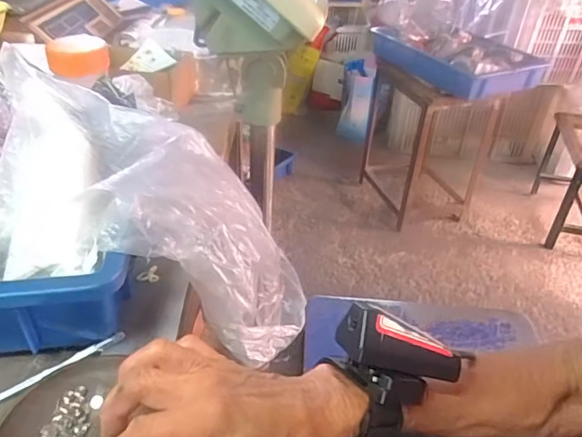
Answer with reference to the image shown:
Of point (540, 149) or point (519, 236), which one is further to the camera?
point (540, 149)

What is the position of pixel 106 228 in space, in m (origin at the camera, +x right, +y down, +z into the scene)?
(-0.131, 0.007, 0.333)

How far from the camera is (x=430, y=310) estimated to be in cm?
109.3

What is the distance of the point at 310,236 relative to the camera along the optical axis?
1.53m

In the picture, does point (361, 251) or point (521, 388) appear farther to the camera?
point (361, 251)

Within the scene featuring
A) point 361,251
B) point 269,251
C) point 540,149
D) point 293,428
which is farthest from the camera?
point 540,149

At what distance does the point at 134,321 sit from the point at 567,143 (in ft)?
5.31

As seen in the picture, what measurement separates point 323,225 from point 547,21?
0.94 metres

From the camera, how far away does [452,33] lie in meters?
1.49

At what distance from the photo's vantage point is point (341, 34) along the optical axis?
7.515ft

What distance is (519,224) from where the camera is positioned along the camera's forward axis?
162.1cm

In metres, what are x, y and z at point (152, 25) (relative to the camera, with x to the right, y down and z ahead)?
(-0.316, -0.441, 1.055)

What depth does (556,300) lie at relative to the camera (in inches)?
52.49

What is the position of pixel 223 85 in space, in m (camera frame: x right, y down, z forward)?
(-0.115, -0.226, 0.797)

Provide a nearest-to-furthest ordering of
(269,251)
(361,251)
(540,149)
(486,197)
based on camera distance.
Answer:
(269,251) → (361,251) → (486,197) → (540,149)

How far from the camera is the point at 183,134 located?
417 mm

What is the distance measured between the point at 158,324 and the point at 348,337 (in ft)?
0.57

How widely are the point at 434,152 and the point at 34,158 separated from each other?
174.7cm

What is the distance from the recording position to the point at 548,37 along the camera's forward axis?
1.56 meters

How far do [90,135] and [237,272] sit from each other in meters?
0.18

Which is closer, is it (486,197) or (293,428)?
(293,428)

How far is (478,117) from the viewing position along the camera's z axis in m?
1.83

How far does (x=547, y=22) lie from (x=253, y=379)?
5.346 feet
